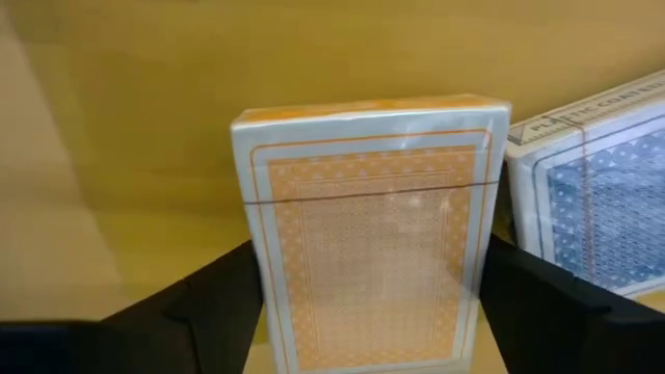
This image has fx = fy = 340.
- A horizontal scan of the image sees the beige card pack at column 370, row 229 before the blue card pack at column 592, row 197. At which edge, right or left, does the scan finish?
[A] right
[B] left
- A
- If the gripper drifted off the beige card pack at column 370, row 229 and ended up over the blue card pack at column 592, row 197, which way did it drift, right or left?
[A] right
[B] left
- A
